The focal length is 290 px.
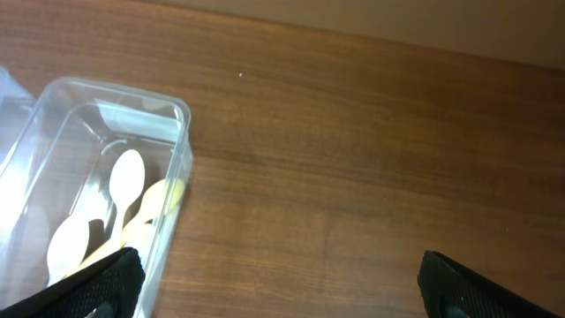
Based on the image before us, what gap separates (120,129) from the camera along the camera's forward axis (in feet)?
1.10

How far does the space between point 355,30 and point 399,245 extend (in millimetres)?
327

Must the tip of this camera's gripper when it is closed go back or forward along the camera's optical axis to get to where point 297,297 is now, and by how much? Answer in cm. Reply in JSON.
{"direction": "forward", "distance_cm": 21.9}

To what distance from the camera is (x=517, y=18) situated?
0.41m

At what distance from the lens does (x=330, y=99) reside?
412mm

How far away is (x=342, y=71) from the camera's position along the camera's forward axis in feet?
1.42

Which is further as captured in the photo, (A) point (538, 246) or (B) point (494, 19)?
(B) point (494, 19)

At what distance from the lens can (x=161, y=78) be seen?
38.8 cm

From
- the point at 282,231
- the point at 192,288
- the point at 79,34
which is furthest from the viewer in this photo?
the point at 79,34

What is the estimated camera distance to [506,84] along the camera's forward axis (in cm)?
46.8

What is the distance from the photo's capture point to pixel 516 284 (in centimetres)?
35.1

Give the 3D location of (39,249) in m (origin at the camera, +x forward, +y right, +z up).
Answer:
(0.297, -0.252, -0.096)

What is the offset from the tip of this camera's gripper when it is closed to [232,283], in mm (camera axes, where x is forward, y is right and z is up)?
(216, -51, -101)

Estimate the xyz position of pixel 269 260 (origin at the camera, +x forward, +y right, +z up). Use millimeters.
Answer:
(324, -11, -116)

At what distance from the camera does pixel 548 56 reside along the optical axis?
0.47 metres

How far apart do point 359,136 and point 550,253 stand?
0.29 m

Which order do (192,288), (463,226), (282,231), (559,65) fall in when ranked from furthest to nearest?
(559,65) → (463,226) → (282,231) → (192,288)

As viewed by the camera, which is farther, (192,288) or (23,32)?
(23,32)

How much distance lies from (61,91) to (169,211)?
156 millimetres

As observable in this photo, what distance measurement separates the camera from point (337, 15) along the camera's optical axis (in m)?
0.43

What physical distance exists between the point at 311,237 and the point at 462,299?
272 mm

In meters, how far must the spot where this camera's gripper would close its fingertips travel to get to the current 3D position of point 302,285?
0.25

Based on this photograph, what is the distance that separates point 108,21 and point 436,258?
0.49m

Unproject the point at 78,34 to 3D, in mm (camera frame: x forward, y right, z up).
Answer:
(396, -282, 173)

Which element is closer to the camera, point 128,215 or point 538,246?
point 128,215

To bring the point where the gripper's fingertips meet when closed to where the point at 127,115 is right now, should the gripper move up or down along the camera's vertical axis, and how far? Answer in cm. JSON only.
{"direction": "up", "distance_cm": 8.0}

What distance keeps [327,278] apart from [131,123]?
0.922ft
